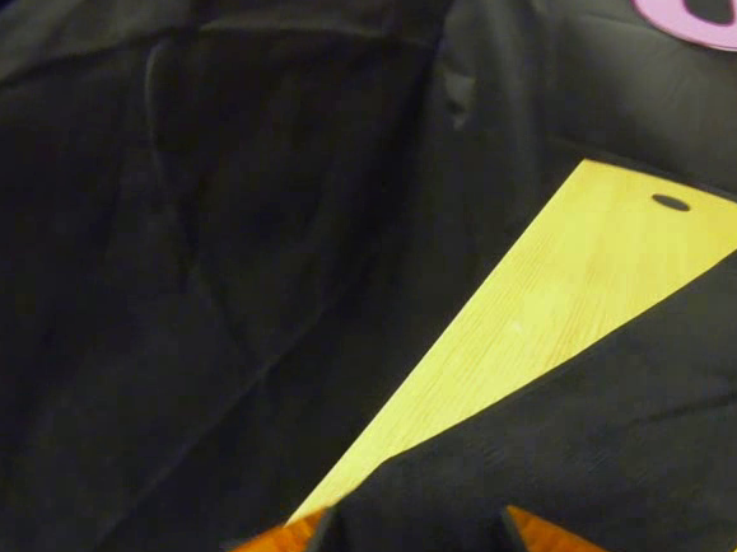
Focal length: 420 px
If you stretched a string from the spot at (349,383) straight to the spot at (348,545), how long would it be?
0.401 metres
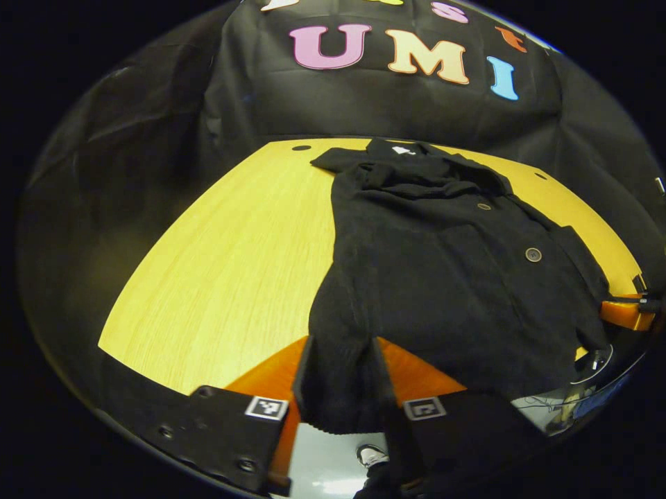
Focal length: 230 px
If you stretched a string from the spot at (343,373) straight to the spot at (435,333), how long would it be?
0.070 metres
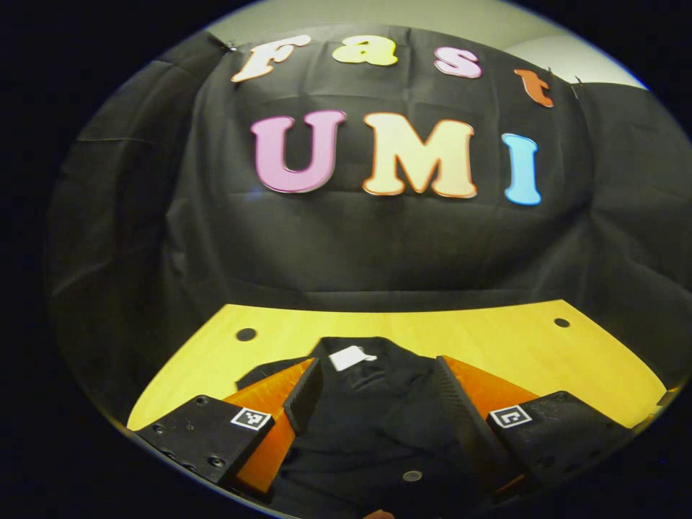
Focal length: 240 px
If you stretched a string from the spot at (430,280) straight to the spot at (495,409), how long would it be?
0.658 metres
